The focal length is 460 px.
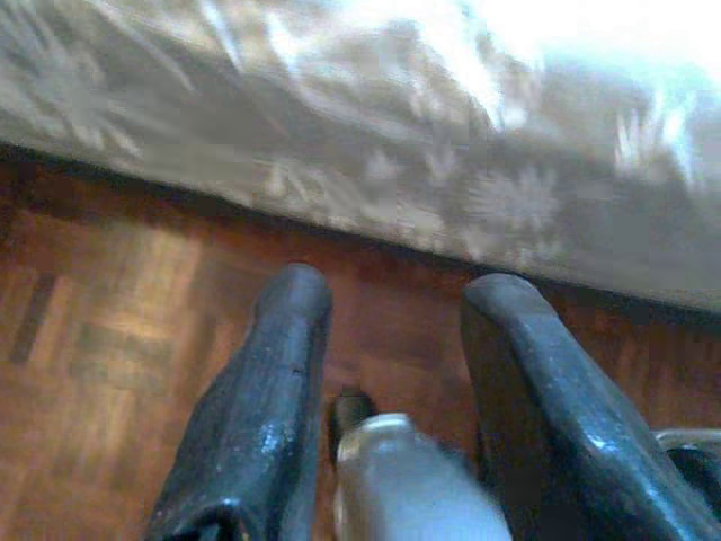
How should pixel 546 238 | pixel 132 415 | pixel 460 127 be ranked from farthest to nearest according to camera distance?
pixel 132 415
pixel 546 238
pixel 460 127

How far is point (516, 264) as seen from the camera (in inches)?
19.61

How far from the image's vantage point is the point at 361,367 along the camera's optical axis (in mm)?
665

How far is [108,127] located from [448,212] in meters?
0.319

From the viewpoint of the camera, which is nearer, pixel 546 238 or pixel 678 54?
pixel 678 54

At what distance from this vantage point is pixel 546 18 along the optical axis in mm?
268

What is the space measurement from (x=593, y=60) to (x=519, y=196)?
4.85 inches

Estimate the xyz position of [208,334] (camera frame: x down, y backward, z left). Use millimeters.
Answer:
(93, -655, 223)

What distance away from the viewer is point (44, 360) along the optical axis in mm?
634

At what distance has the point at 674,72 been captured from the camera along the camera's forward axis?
277 millimetres

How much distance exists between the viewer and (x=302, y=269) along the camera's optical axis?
95 millimetres

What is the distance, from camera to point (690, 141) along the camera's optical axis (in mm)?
293

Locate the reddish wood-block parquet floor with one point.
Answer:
[103,339]

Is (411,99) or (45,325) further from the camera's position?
(45,325)

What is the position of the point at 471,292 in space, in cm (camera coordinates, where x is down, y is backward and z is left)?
(0.5, -9.9, -2.3)

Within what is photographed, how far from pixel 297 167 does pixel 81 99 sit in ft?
0.607

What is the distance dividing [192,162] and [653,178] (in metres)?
0.392

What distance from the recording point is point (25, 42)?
1.052ft
